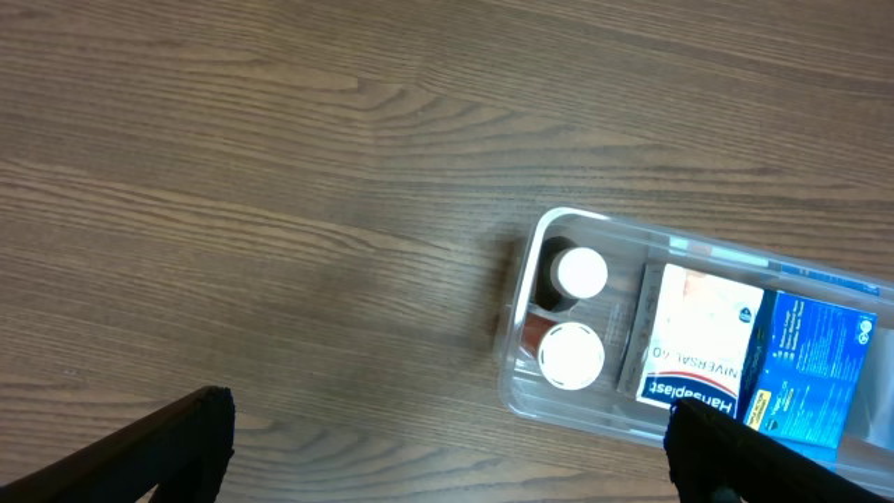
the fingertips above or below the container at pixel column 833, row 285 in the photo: below
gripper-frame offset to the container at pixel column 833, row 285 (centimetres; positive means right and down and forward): [+25.2, +7.7, +18.4]
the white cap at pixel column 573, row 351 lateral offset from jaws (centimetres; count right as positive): +6.4
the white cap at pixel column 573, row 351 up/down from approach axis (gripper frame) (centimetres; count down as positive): +7.4
